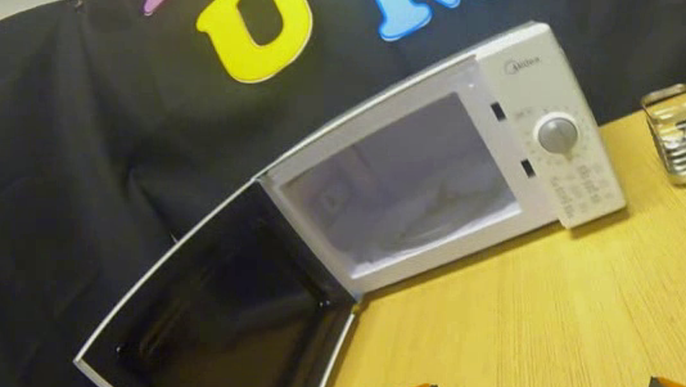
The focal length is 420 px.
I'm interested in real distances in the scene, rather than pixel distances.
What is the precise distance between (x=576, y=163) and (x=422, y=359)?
0.269m

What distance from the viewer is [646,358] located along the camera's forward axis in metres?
0.203

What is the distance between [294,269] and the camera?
1.765 ft

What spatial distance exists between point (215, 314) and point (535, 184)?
14.31 inches

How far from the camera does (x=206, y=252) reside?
0.436 m

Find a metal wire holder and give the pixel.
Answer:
(684,134)

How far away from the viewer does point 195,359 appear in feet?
1.173

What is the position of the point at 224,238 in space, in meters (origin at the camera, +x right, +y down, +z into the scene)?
(-0.139, 0.052, 0.464)

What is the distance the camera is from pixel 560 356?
261 mm

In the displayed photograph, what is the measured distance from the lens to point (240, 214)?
501mm

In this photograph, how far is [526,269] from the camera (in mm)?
393

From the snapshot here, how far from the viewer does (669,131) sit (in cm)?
32.3

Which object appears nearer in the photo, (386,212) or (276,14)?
(386,212)

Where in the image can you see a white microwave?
(492, 157)

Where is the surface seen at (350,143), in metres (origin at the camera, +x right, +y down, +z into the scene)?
(0.006, -0.064, 0.480)

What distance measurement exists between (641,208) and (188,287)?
476 millimetres

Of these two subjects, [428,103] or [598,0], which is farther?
[598,0]

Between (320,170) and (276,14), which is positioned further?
(276,14)

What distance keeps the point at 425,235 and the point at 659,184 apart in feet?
0.980
